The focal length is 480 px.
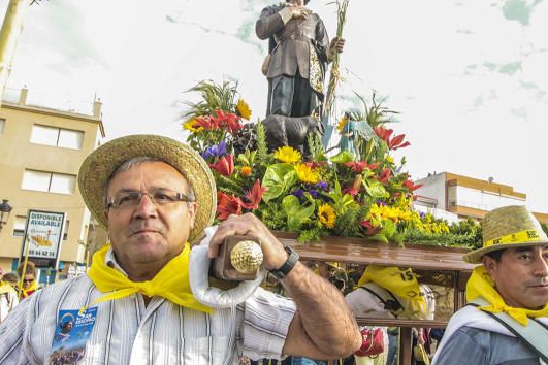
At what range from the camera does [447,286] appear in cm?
318

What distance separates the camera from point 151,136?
1.74m

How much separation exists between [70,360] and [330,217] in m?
1.88

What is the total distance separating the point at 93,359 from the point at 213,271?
489 mm

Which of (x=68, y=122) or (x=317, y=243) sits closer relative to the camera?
(x=317, y=243)

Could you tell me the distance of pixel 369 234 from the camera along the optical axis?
3.00 meters

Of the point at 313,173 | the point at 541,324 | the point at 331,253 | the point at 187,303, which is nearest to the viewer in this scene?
the point at 187,303

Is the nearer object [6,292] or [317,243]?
[317,243]

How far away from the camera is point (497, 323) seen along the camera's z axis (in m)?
1.89

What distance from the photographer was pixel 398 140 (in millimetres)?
3884

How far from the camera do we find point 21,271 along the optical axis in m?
9.06

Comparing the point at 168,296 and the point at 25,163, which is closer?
the point at 168,296

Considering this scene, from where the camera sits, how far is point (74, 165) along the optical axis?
102ft

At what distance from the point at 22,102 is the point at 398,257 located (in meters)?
34.3

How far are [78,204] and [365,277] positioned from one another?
30980 millimetres

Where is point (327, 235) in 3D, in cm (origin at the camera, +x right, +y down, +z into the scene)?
(35, 34, 302)

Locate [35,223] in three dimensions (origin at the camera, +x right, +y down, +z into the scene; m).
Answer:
(-10.19, 1.79, 21.63)

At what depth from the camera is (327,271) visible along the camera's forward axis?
3.98 metres

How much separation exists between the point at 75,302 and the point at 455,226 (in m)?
2.70

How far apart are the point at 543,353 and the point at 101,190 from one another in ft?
6.14

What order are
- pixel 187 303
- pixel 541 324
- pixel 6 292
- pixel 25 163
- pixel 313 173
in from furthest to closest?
1. pixel 25 163
2. pixel 6 292
3. pixel 313 173
4. pixel 541 324
5. pixel 187 303

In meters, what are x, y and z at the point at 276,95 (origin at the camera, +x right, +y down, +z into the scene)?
(0.04, -0.89, 4.99)

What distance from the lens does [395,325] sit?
8.48ft
